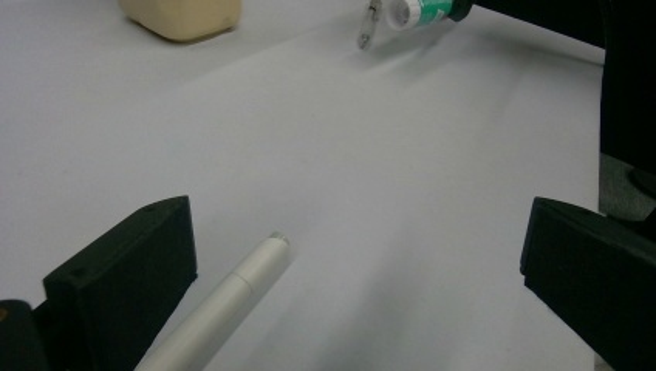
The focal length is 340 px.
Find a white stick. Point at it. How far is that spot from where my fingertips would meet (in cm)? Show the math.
Where the fingertips would meet: pixel (358, 204), depth ≈ 11.2 cm
White stick: pixel (225, 302), depth ≈ 13.4 cm
Ahead = object depth - fingertip depth = 13.4 - 11.2 = 2.2 cm
Right of the fingertips ≈ -5.1 cm
Down from the fingertips ≈ 4.0 cm
Total distance = sqrt(ahead^2 + right^2 + down^2) = sqrt(2.2^2 + (-5.1)^2 + 4.0^2) = 6.8 cm
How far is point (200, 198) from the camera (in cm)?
17.2
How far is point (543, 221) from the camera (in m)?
0.079
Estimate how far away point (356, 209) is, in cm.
18.5
